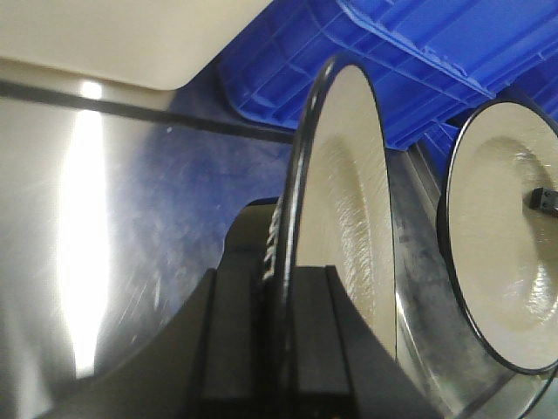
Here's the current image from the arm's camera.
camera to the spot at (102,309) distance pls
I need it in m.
approximately 0.286 m

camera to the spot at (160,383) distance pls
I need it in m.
approximately 0.069 m

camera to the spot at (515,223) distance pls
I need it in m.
approximately 0.398 m

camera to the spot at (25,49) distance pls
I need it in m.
approximately 0.315 m

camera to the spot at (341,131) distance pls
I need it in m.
approximately 0.193 m

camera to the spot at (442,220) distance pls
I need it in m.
approximately 0.376 m

